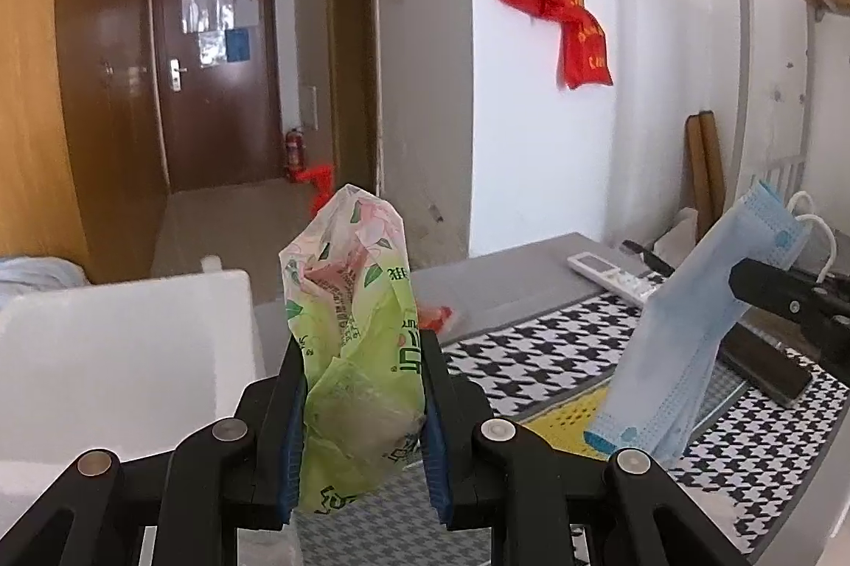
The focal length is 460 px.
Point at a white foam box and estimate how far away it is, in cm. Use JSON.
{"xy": [127, 370], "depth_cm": 27.0}
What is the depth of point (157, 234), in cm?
273.4
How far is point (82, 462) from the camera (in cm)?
6.3
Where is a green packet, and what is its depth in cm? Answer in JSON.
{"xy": [348, 284], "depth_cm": 11.3}
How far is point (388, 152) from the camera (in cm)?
212.9
